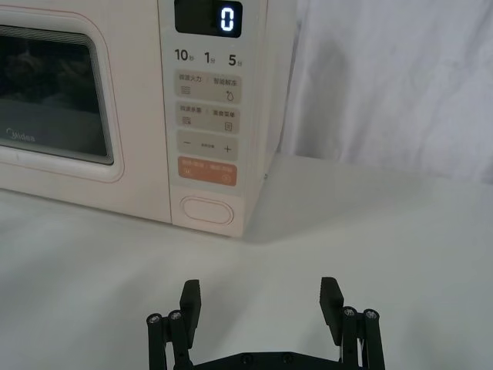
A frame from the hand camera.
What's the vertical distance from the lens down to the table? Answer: 9.1 inches
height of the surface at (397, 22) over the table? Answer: 8.7 inches
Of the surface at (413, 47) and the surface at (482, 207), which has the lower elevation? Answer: the surface at (482, 207)
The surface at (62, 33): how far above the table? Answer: 7.7 inches
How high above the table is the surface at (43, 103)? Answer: 5.1 inches
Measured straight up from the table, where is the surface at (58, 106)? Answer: 5.0 inches
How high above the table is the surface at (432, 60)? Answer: 6.8 inches
